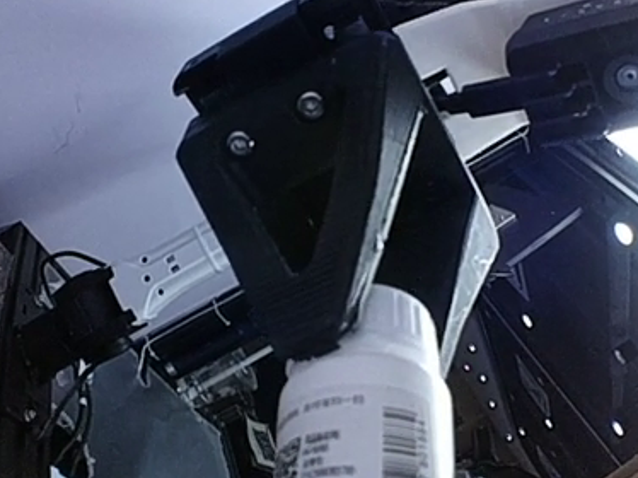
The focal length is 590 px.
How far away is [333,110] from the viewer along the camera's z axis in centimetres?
13.6

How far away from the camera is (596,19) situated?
0.454ft

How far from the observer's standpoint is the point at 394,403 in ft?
0.30

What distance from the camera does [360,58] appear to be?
0.13 m

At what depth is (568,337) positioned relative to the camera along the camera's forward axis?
4979mm

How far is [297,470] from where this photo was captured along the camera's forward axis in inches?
3.42

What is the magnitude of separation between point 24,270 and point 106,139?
197 millimetres

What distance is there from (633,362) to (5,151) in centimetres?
467.6

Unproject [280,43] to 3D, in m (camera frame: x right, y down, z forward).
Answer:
(-0.011, -0.054, 0.155)

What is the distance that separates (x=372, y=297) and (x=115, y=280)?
483 millimetres

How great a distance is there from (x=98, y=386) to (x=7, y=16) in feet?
1.54

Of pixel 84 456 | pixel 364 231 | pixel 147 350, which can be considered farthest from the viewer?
pixel 147 350

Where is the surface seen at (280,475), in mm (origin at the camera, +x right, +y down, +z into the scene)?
(-7, 38, 90)

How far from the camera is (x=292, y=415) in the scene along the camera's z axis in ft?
0.32

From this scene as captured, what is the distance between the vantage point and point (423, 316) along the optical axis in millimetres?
112

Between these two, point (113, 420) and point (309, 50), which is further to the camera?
point (113, 420)

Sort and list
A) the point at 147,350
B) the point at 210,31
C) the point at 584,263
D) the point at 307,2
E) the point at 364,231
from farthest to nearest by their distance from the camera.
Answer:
the point at 584,263
the point at 147,350
the point at 210,31
the point at 307,2
the point at 364,231

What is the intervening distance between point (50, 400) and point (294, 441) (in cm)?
57.7

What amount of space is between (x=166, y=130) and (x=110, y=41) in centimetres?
13.9

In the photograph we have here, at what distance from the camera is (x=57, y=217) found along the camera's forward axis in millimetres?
744

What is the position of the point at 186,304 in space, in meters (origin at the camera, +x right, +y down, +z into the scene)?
(-0.203, 0.102, 0.886)

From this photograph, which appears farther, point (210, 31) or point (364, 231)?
point (210, 31)

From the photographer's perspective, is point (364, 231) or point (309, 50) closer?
point (364, 231)
